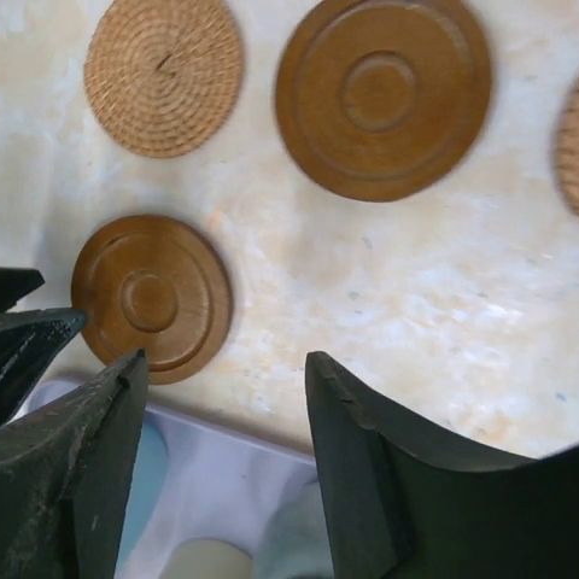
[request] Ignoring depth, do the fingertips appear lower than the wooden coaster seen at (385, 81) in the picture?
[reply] Yes
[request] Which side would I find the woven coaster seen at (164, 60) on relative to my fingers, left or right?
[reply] Left
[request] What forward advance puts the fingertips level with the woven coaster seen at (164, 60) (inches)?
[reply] 7.7 in
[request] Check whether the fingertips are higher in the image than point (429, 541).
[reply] Yes
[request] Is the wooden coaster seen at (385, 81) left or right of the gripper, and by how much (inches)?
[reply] Right: 3.1 in
